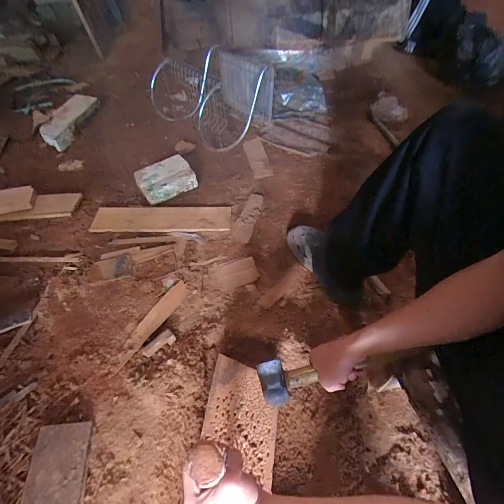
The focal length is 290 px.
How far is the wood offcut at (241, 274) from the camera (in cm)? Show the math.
Endpoints: (217, 282), (256, 267)
Actual span ~ 11.1 cm
Apparent span = sqrt((256 - 217)**2 + (282 - 267)**2) = 42 px
Distance = focal length * actual span / apparent span = 290 * 11.1 / 42 = 76.6 cm
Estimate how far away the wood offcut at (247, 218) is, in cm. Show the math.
Endpoints: (257, 193), (238, 242)
Actual span ~ 16.4 cm
Apparent span = sqrt((257 - 238)**2 + (242 - 193)**2) = 53 px
Distance = focal length * actual span / apparent span = 290 * 16.4 / 53 = 89.7 cm
